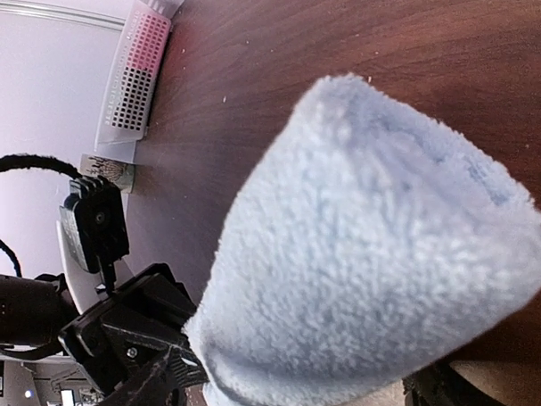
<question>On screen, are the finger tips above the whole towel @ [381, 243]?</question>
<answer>No.</answer>
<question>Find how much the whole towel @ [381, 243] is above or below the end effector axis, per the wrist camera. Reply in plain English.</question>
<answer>A correction of 5.9 centimeters up.</answer>
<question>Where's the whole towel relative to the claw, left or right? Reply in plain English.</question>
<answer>Right!</answer>
